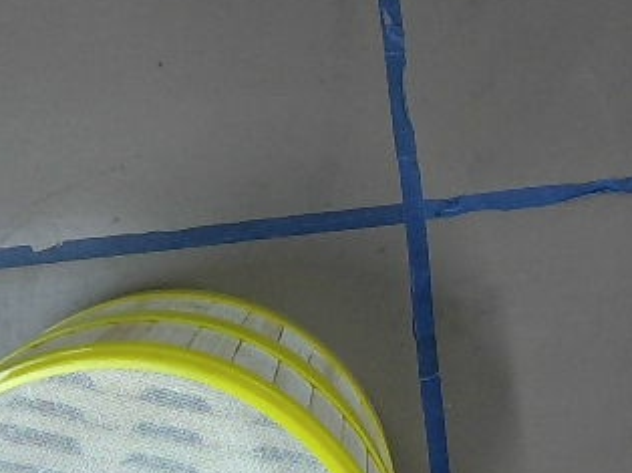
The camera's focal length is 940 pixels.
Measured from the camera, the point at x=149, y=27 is 45.5 centimetres away.
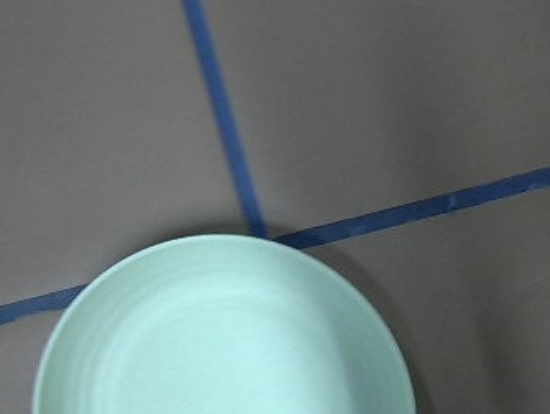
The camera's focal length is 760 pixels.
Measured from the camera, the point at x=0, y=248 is 43.8 centimetres away.
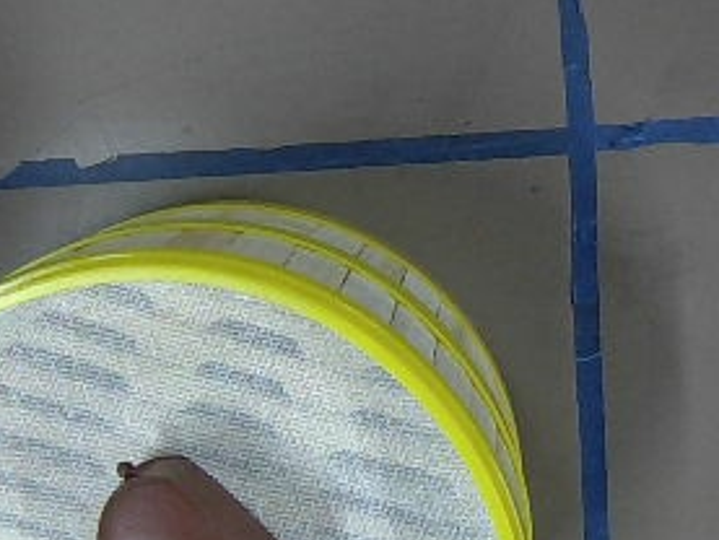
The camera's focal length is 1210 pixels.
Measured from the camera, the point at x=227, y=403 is 38.9 centimetres away.
